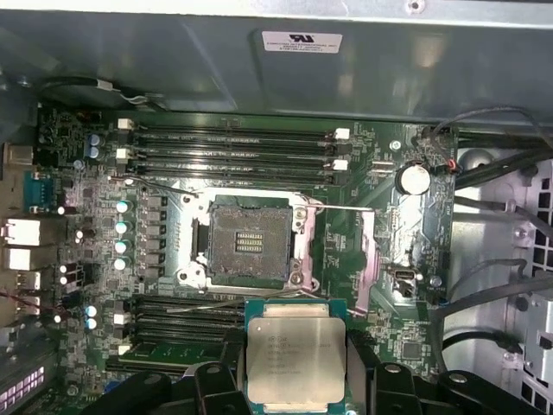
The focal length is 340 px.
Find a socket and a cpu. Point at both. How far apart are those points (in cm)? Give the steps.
Socket: pixel (248, 243), depth: about 24.7 cm
Cpu: pixel (294, 356), depth: about 14.4 cm
Gap across the image: about 4.7 cm
Depth gap = 24.7 - 14.4 = 10.3 cm
Total distance = sqrt(gap across the image^2 + depth gap^2) = sqrt(4.7^2 + 10.3^2) = 11.3 cm
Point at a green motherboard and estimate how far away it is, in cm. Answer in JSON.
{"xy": [405, 346], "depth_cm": 24.8}
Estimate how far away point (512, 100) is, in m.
0.19
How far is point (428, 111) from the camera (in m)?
0.22
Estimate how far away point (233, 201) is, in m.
0.25
